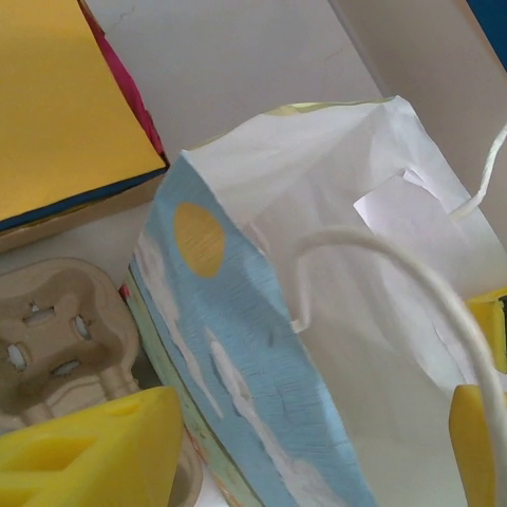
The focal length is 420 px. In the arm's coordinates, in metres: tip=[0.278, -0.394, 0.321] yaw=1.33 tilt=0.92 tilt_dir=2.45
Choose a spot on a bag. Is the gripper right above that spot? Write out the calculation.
Bag: pixel (327, 417)
Spot straight below the gripper: (148, 405)
Error right in the image ≈ 0.028 m
Error up in the image ≈ -0.004 m
Image right, in the arm's axes = (cos(yaw), sin(yaw)) = (cos(1.33), sin(1.33)) = (0.238, 0.971)
Image up, in the arm's axes = (-sin(yaw), cos(yaw)) = (-0.971, 0.238)
Move = error right * image right + error up * image up = 0.028 * (0.238, 0.971) + (-0.004) * (-0.971, 0.238) = (0.011, 0.026) m
New position = tip + move = (0.278, -0.394) + (0.011, 0.026) = (0.289, -0.368) m
Distance to move = sqrt(0.011^2 + 0.026^2) = 0.028 m
Lined up (within 0.02 m)? 0.028 >= 0.02, so no
